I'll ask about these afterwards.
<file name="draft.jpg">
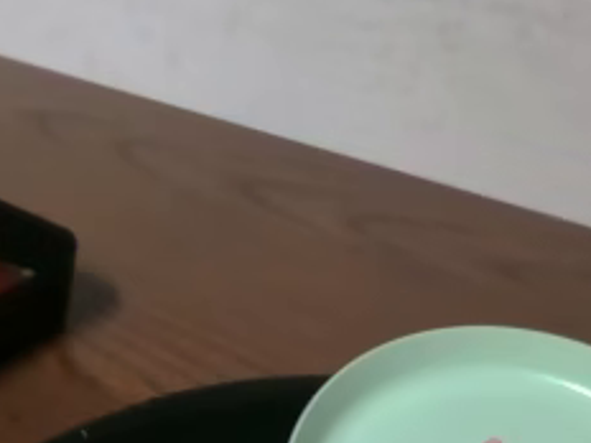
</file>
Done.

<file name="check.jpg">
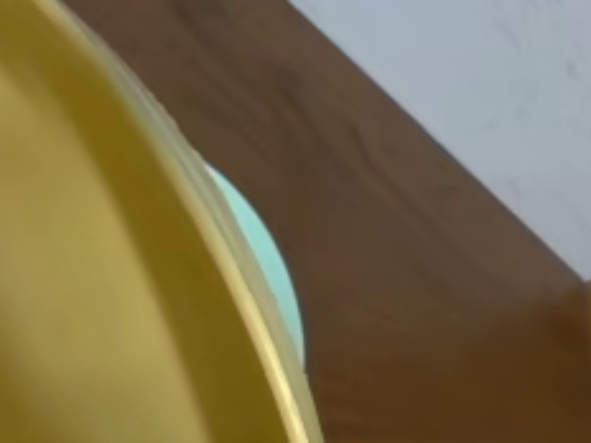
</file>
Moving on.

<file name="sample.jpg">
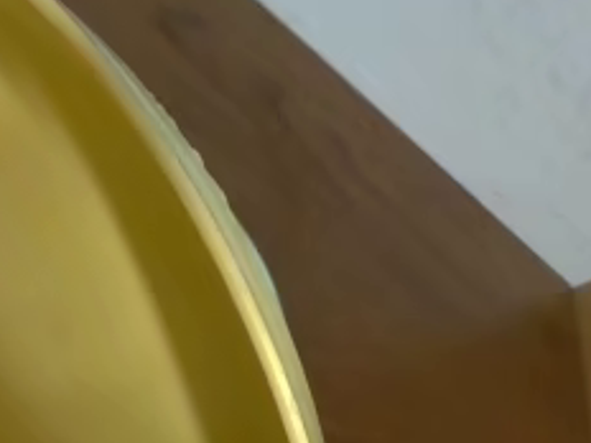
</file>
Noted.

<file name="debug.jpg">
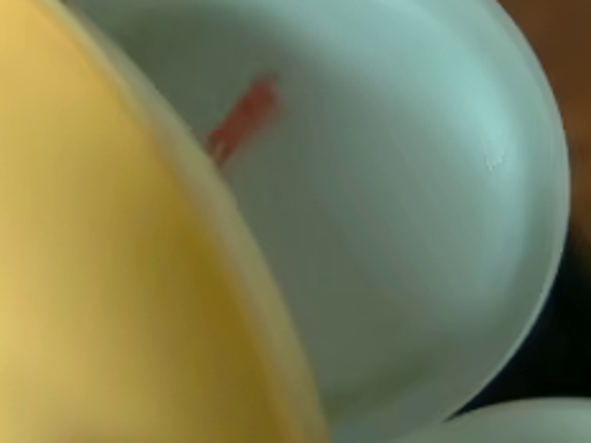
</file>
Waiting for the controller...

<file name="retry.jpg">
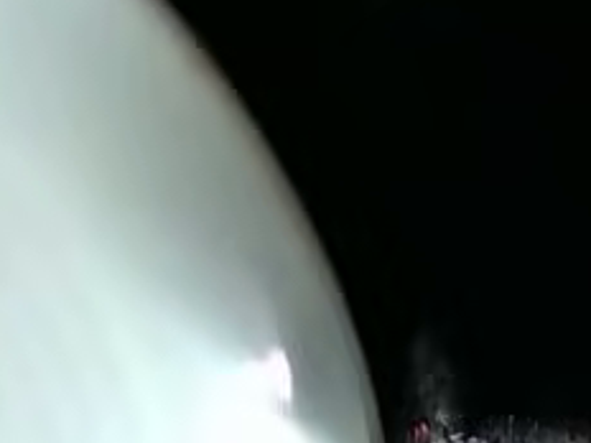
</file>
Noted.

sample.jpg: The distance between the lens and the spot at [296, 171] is 58 centimeters.
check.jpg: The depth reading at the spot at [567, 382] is 75 centimeters.
